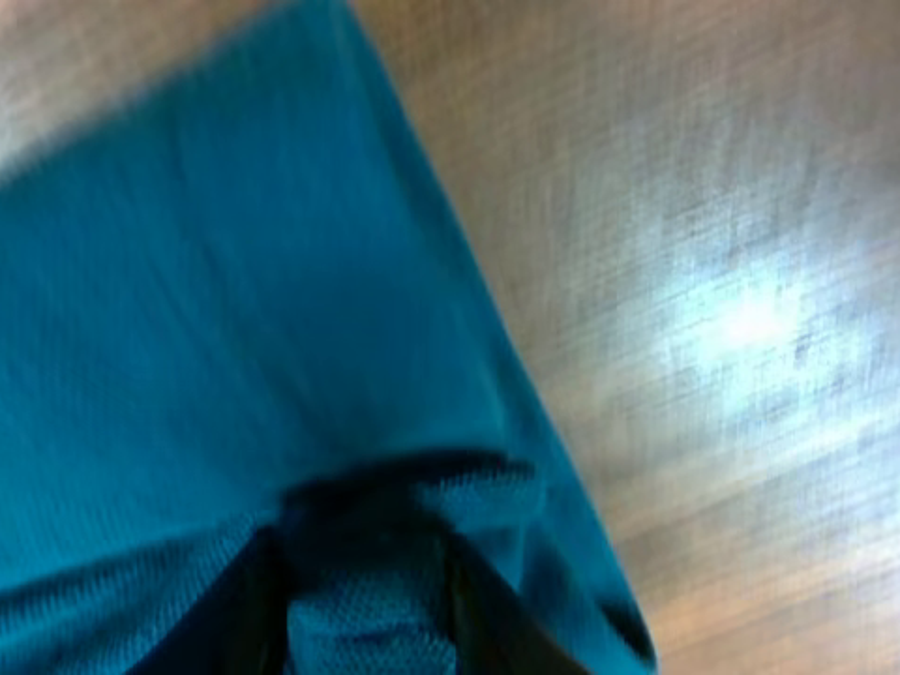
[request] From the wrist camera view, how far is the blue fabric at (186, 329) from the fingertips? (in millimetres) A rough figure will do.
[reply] 45 millimetres
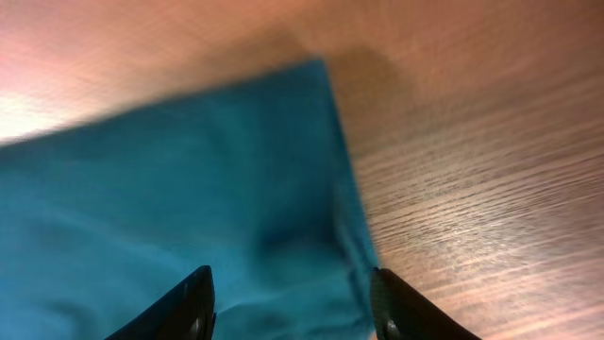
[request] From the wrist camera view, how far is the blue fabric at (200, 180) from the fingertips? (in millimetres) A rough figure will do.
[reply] 71 millimetres
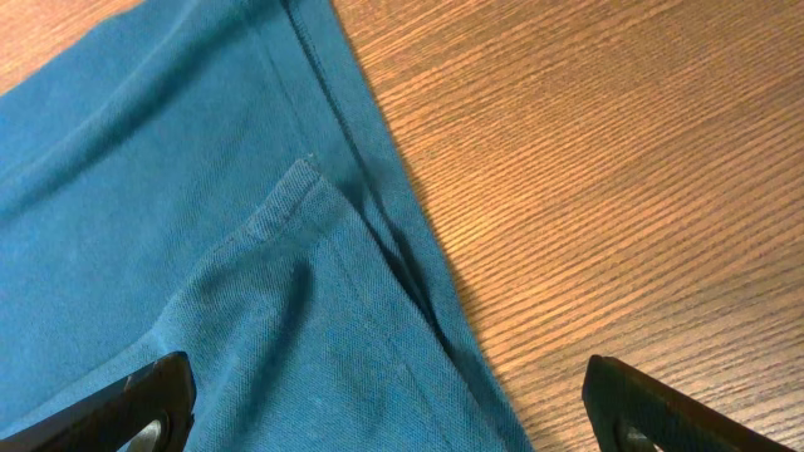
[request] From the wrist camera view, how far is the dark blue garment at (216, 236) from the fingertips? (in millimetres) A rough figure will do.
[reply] 140 millimetres
